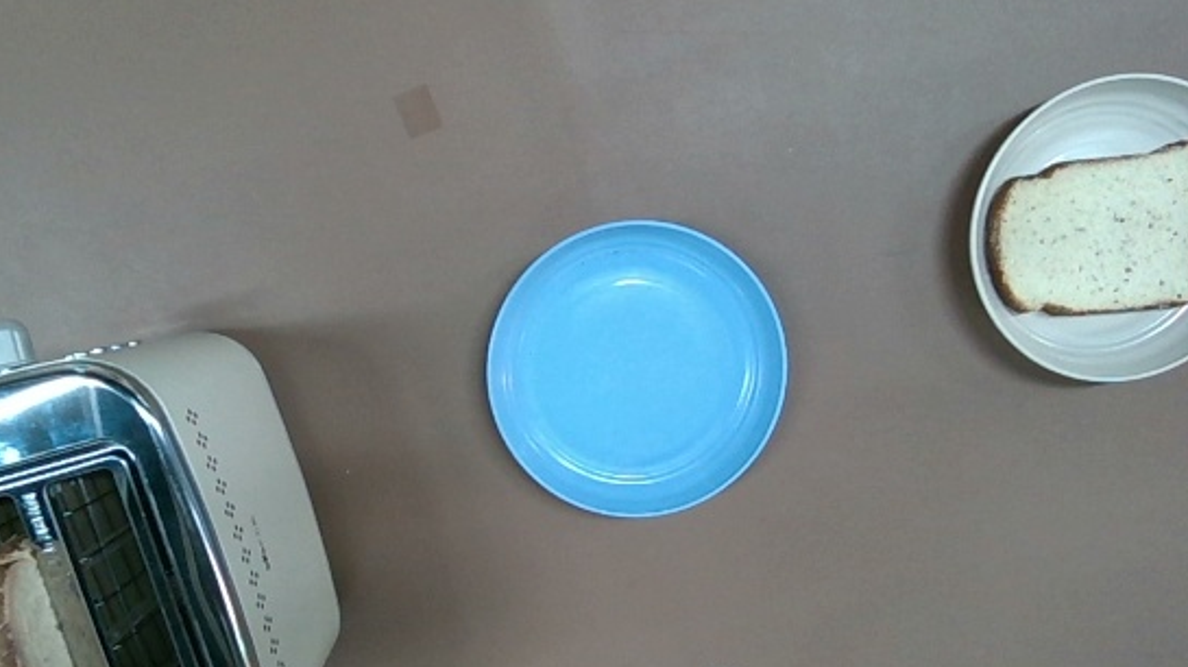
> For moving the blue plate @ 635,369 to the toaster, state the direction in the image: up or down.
down
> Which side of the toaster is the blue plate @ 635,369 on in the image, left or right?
right
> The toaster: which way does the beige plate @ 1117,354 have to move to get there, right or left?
left
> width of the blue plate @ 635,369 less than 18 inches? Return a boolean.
true
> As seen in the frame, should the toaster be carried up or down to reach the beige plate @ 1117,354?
up
